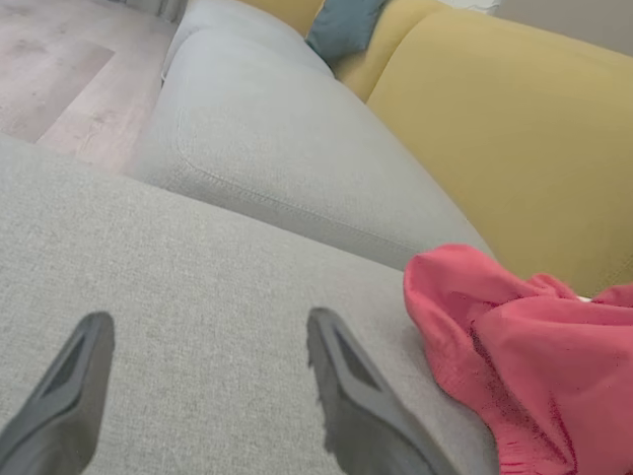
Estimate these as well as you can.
**The garment at (581, 384) and the yellow backrest at (571, 140): distance? Give it in centimeters.**
68.8

**Can you tell how far the garment at (581, 384) is from the camera? Give it in centimeters.**
27.4

**How far from the camera would you say point (455, 189) is? Give it in centimeters.**
108.6

**What distance is the yellow backrest at (571, 140) from the camera at? Give it in centimeters.**
87.4

**Is the distance from the camera to point (464, 323) greater than the distance to point (304, 168)? Answer yes or no.**
No

**What's the distance to point (95, 34) from the camera position? Give it in centimeters.**
227.6

